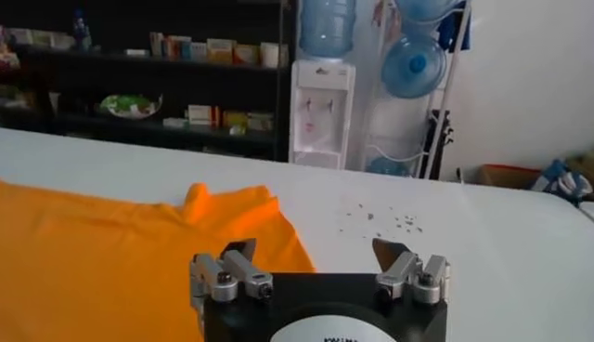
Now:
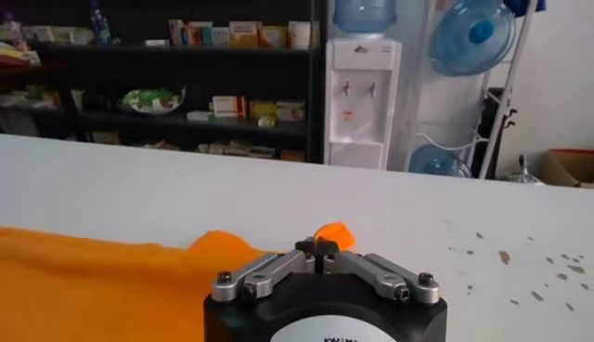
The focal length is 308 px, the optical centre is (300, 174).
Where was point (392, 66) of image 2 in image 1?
[347, 87]
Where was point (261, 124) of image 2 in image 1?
[232, 133]
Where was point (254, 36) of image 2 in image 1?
[229, 53]
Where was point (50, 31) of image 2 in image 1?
[29, 33]
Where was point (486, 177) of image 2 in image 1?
hidden
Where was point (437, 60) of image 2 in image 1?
[385, 84]
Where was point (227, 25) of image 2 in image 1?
[205, 41]
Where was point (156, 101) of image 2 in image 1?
[134, 107]
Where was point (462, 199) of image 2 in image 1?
[360, 185]
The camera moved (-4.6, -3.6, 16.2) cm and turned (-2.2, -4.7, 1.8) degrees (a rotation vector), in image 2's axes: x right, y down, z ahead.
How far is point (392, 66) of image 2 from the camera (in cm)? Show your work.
Match in image 1: (347, 87)
Lens distortion: small
Corrected for the turn = (347, 87) rotated by (2.2, 4.7, -1.8) degrees = (371, 71)
Parallax in x = 371 − 392 = -21 px
Pixels from centre = 371 − 300 = 71 px
Depth = (focal length × move right − pixels from centre × move ahead) ÷ parallax = (308 × (-4.6) − 71 × 16.2) ÷ (-21) = (-1416.8 − 1150.2) ÷ (-21) = -2567 ÷ (-21) = 122.2 cm
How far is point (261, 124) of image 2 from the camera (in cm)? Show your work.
Match in image 1: (232, 133)
Lens distortion: small
Corrected for the turn = (232, 133) rotated by (2.2, 4.7, -1.8) degrees = (256, 123)
Parallax in x = 256 − 261 = -5 px, too small to triangulate
Depth by eye ≈ 156.2 cm
